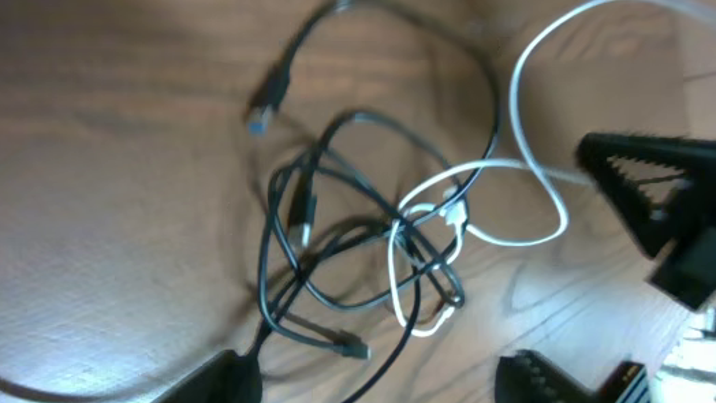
Need to know how much deeper point [264, 49] is than point [85, 312]. Answer in a sentence.
I'd say 62 mm.

Need the closer of point [14, 49] and point [545, 342] to the camera. Tell me briefly.
Point [14, 49], I think.

Depth to point [334, 194], please. Answer in a sentence.
I'd say 298 mm.

What's the 3D distance point [334, 194] to point [85, 312]? Tell me briefly.
Just about 153 mm.

Depth of point [4, 219] from the viewer? Answer in a sentence.
The depth is 198 mm.

Estimate the real-world distance between point [264, 49] and point [545, 342]. Tell me briefly.
approx 381 mm

i need the depth for point [656, 231]
Answer in a sentence.
It's roughly 232 mm from the lens.

